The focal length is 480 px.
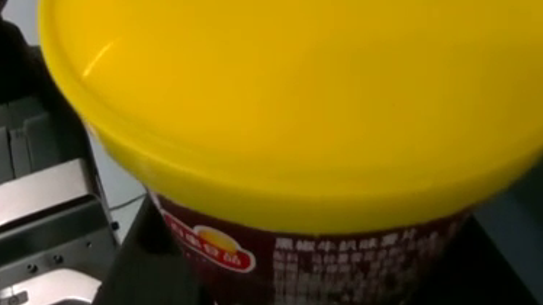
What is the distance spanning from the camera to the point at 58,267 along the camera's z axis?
524 mm

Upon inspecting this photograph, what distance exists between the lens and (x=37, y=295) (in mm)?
491

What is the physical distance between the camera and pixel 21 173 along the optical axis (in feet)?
1.822

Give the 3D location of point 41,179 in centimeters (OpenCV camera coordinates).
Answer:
(-27.0, 3.2, 54.7)

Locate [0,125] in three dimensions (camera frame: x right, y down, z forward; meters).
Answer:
(-0.350, -0.034, 0.597)

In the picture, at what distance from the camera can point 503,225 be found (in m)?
0.314

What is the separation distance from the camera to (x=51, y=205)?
0.528 m

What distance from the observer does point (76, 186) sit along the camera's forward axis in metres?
0.542

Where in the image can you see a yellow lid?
(324,41)

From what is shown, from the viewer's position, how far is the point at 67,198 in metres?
0.533

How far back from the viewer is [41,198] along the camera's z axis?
53.3 centimetres
